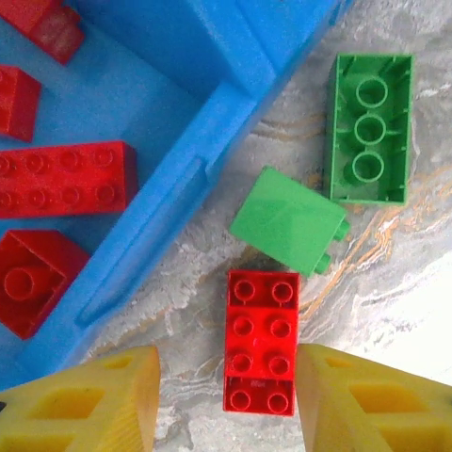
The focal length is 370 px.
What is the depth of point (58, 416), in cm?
7.1
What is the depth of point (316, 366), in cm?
7.5
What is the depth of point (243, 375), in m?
0.162
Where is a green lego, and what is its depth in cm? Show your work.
Location: (285, 220)
Opposite edges: (247, 198), (329, 244)
Size in pixels = √((329 − 247)² + (244 − 198)²) = 94 px
Real size ≈ 3.8 cm
Distance = focal length × real size / size in pixels = 370 × 3.8 / 94 = 15.0 cm
